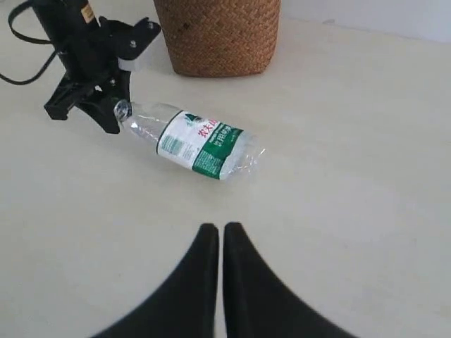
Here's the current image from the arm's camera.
### For this image, determine the depth of the bottle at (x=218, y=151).
A) 1.416m B) 0.631m C) 0.945m D) 0.421m
D) 0.421m

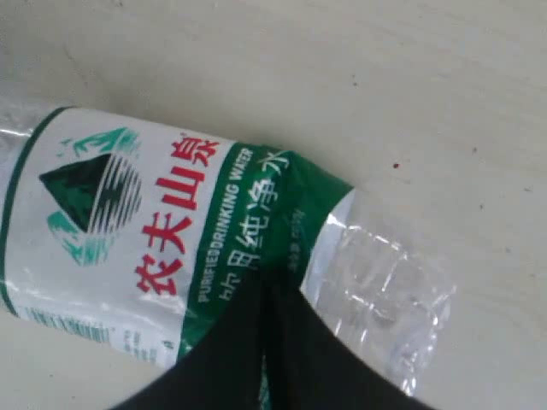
### For this image, determine the depth of the bottle at (x=143, y=218).
A) 0.027m B) 0.119m C) 0.250m D) 0.057m
B) 0.119m

